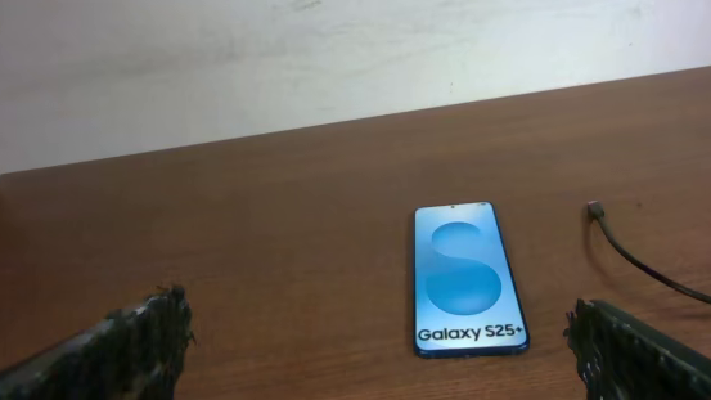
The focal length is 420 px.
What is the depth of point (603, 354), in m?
0.086
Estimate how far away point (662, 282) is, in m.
0.296
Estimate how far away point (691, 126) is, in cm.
47.9
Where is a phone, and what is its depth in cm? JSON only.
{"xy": [471, 324], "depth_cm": 28.6}
